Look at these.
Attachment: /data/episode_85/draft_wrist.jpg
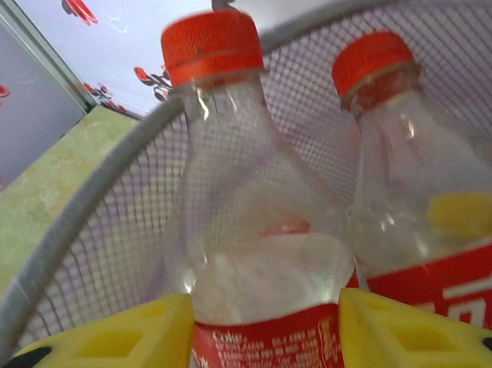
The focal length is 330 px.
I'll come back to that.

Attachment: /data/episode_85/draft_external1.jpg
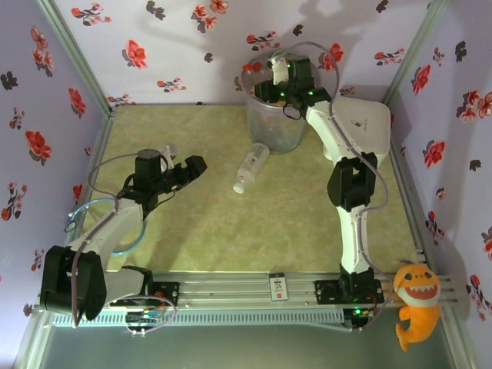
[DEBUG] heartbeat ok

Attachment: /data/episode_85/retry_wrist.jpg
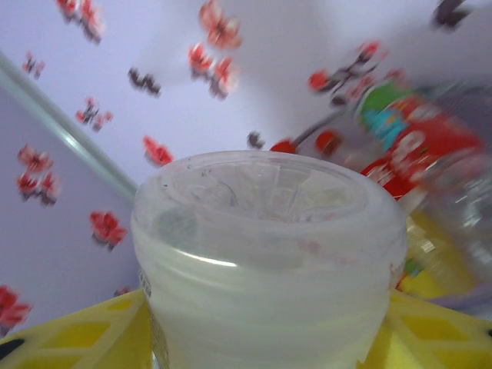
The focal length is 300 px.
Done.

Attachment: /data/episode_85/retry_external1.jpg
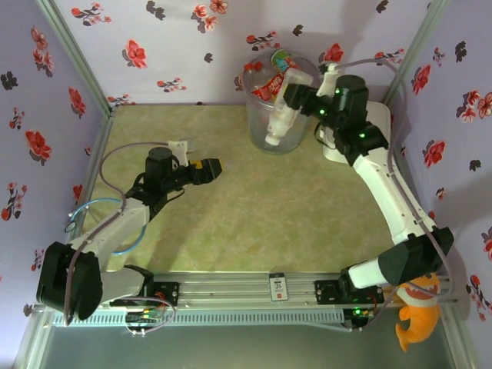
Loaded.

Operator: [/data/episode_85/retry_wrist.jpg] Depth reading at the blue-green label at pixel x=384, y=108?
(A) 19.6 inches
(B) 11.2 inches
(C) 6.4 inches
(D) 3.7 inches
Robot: (B)
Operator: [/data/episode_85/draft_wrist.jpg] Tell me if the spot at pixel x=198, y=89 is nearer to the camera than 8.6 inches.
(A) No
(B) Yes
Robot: (B)
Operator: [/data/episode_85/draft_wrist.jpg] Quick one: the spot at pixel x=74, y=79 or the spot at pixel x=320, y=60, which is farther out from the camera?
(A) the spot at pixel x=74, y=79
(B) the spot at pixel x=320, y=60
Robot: (A)
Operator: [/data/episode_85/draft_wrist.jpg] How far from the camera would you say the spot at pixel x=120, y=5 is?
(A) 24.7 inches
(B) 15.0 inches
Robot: (B)
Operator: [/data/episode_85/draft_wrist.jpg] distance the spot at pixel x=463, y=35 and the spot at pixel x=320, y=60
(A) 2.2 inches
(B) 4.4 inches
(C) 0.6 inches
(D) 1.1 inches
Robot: (A)
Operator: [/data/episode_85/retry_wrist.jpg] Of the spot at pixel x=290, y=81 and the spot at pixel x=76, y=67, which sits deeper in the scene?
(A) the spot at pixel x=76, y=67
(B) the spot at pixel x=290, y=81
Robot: (A)
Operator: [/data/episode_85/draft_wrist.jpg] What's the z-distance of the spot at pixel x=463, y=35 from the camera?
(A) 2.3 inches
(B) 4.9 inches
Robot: (B)
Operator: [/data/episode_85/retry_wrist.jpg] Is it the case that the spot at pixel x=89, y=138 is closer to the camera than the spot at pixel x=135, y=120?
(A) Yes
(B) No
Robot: (B)
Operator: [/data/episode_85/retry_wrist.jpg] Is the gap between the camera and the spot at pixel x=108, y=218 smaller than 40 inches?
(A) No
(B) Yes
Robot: (B)
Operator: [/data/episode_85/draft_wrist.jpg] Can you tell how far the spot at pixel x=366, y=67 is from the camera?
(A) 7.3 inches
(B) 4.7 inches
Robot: (B)
